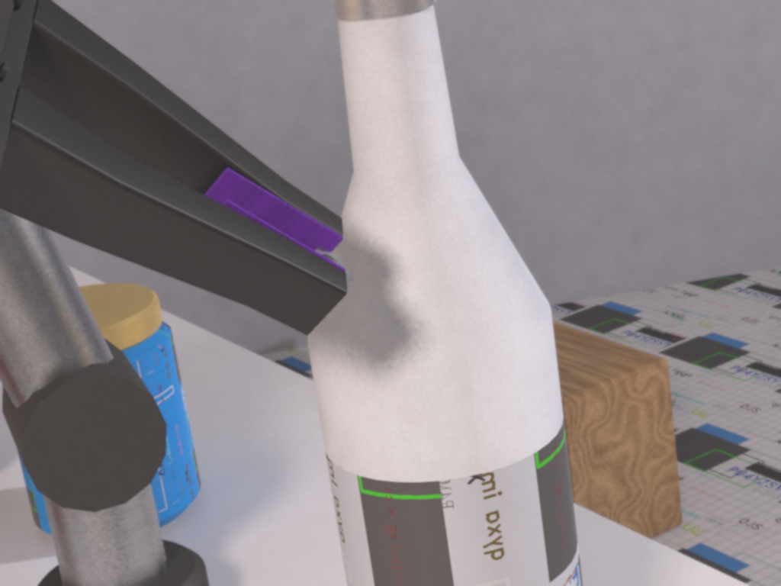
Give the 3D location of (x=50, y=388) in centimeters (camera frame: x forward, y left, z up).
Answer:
(65.7, 13.4, -3.8)

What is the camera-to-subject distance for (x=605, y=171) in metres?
3.373

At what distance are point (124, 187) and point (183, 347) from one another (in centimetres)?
71.5

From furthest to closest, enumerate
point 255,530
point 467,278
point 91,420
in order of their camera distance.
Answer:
1. point 255,530
2. point 91,420
3. point 467,278

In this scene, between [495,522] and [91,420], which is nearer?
[495,522]

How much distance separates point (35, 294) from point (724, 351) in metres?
2.549

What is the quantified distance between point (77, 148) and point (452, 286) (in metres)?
0.144

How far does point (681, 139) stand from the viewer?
11.058ft

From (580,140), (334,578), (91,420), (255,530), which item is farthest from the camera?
(580,140)

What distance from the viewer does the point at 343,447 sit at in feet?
1.661

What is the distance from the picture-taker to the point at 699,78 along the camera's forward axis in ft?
10.945

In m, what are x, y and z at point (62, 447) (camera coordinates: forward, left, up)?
(0.661, 0.129, -0.061)

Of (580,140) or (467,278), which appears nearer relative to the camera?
(467,278)

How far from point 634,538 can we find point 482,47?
2578 millimetres

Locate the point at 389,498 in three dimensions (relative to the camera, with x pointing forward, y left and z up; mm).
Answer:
(501, 0, -62)

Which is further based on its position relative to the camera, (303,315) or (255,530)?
(255,530)

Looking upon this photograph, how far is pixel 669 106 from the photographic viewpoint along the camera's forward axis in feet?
10.980

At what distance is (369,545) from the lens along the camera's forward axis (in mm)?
513

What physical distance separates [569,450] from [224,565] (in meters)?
1.562

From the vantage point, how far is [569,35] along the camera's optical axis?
3.280m

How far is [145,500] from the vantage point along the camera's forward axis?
697 mm

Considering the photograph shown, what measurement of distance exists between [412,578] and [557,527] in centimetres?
4.8

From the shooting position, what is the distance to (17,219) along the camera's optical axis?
64.4cm
